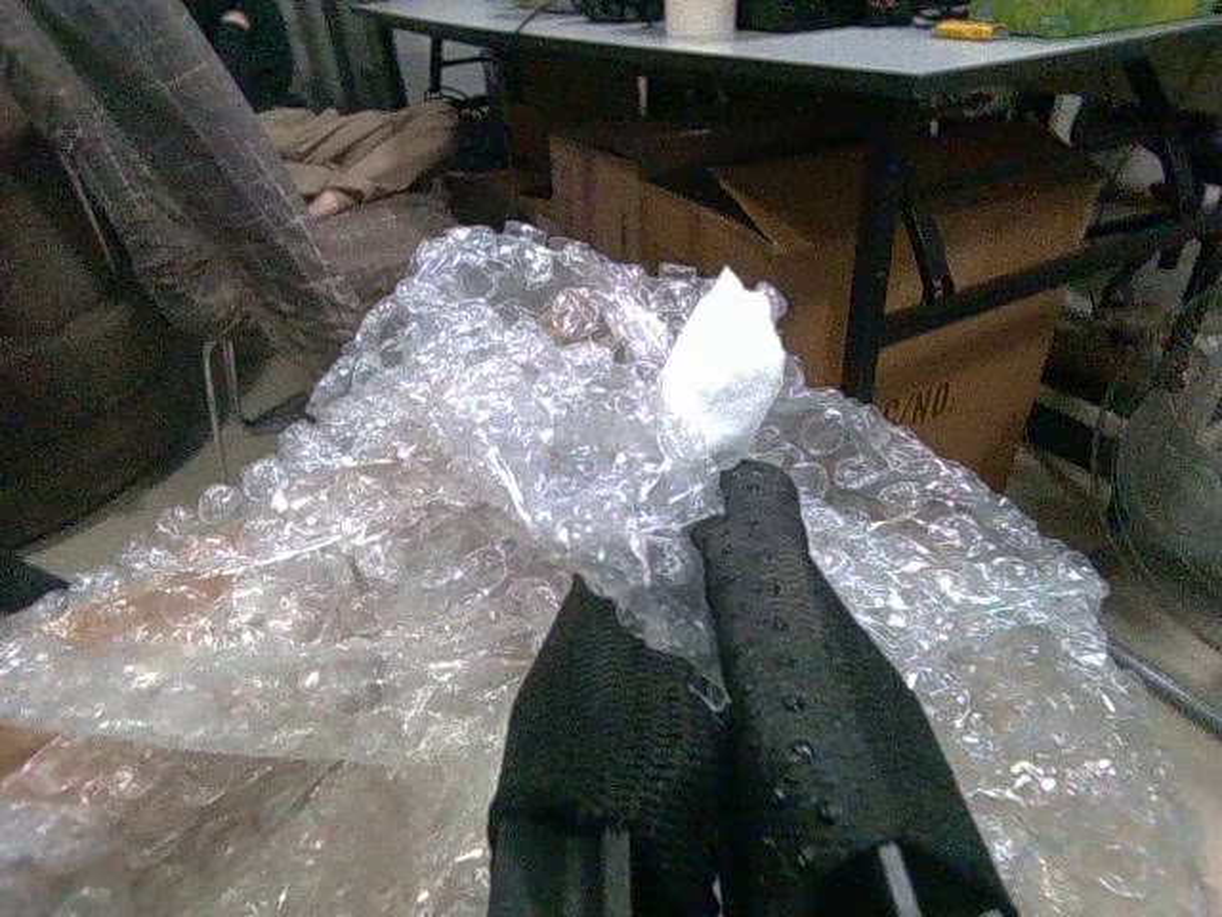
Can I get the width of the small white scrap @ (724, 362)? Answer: 0.013 metres
